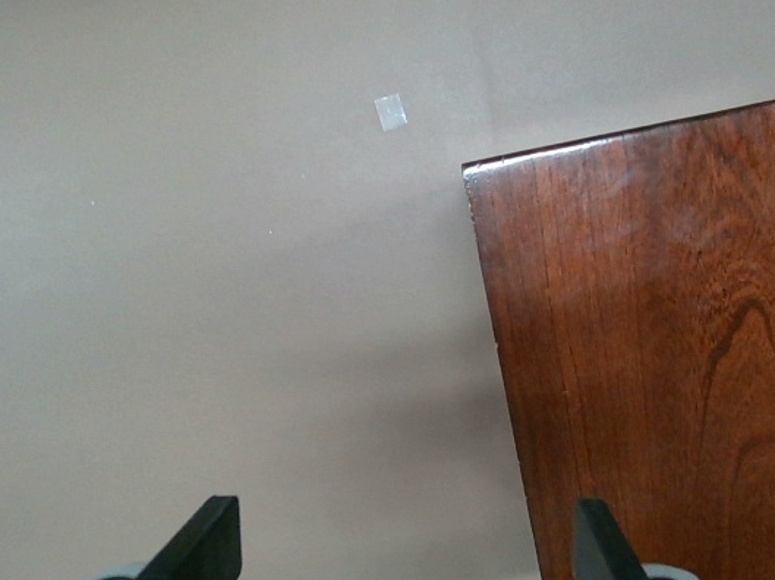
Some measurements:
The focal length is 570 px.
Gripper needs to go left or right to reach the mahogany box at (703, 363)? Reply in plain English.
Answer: To bring the tool in line with the mahogany box at (703, 363), nudge it right.
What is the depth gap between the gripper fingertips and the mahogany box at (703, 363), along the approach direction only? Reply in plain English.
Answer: The forward distance from the fingertips along the tool axis to the mahogany box at (703, 363) is 187 mm.
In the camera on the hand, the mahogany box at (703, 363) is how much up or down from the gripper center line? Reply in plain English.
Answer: In the wrist camera image, the vertical offset of the mahogany box at (703, 363) from the gripper's pointing line is 4 mm up.
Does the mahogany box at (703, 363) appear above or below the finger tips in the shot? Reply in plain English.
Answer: In the shot, the mahogany box at (703, 363) is above the finger tips.
